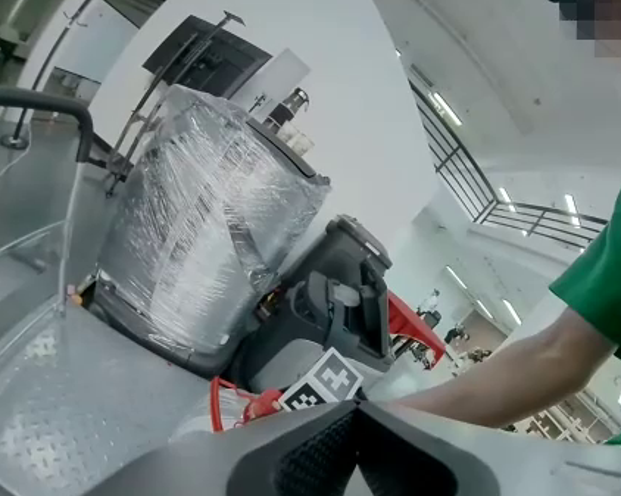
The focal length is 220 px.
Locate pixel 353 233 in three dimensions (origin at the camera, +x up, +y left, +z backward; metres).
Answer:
(0.108, -0.299, -1.552)

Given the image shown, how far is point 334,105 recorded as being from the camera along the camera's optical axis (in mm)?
2116

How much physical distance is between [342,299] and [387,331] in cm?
32.9

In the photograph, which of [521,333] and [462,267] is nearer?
[521,333]

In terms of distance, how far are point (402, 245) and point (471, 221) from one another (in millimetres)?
1754

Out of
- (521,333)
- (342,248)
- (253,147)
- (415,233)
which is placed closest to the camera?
(253,147)

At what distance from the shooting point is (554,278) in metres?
1.794

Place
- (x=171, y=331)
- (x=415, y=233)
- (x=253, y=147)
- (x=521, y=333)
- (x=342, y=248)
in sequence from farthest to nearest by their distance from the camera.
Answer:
(x=415, y=233)
(x=521, y=333)
(x=342, y=248)
(x=171, y=331)
(x=253, y=147)

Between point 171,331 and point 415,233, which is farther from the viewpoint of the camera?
point 415,233

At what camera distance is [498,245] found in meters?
3.039

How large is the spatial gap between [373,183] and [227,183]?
1876mm

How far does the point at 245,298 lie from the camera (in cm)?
86.4

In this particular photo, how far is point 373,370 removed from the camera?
2.761ft

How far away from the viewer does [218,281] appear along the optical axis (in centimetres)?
78.9

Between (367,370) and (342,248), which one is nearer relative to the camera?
(367,370)

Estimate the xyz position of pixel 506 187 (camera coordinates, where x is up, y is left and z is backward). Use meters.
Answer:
(2.451, -6.525, -5.892)

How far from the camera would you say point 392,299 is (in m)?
2.006

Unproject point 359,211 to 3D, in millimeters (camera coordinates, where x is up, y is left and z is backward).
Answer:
(402, -512, -2357)

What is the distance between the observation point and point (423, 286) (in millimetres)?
5531

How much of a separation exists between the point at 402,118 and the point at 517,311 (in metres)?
5.373

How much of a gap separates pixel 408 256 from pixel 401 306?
145.60 inches

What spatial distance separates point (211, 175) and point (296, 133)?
1.400ft

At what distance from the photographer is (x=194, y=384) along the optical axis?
74.8 cm
